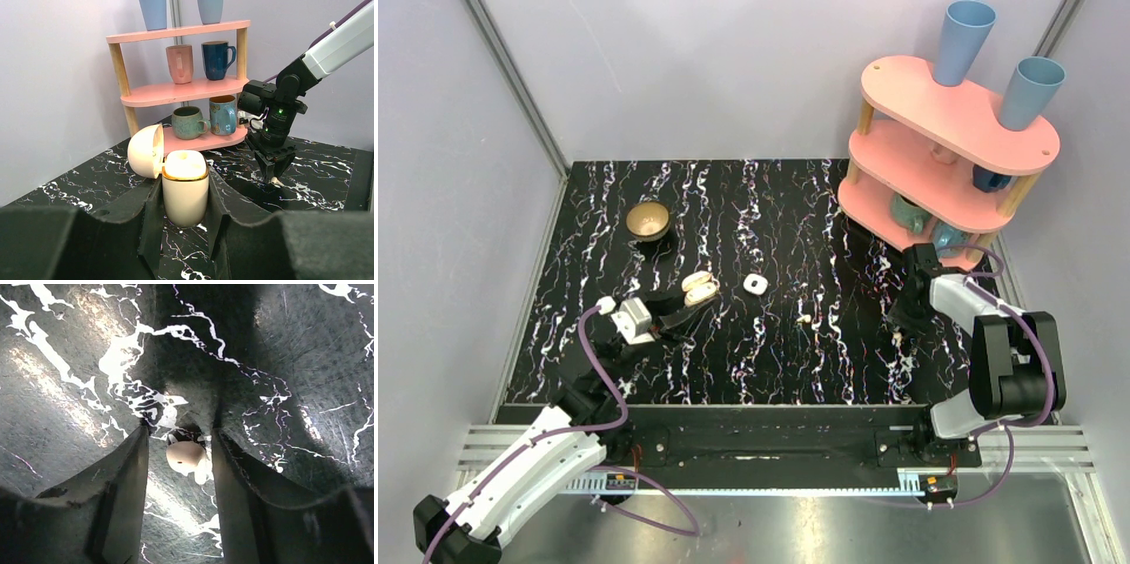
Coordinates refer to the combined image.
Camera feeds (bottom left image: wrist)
Query: left/right distance from the fingertips to the small cream earbud at pixel (186, 454)
(in m)
Result: right 0.004
